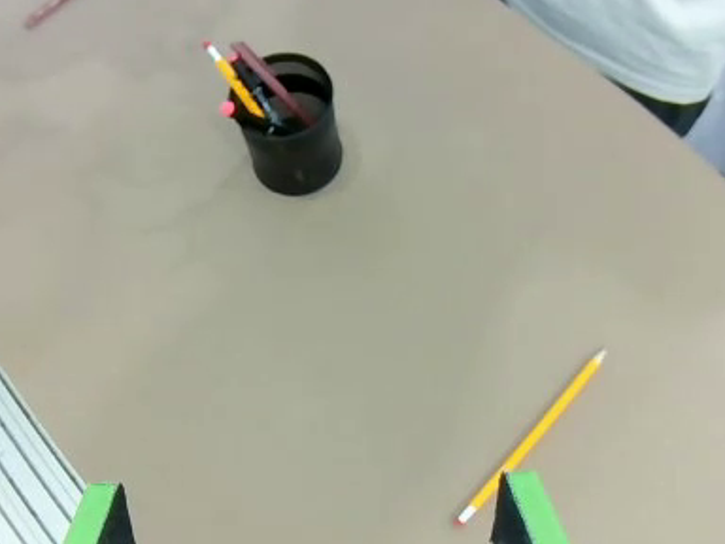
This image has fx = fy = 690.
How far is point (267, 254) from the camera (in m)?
0.584
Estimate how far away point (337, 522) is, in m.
0.509
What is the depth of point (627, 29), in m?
0.666
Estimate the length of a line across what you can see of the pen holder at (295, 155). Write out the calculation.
True span ~ 12.1 cm
Opposite edges: (274, 56), (299, 195)
Span in pixels = sqrt((299 - 274)**2 + (195 - 56)**2) = 141 px
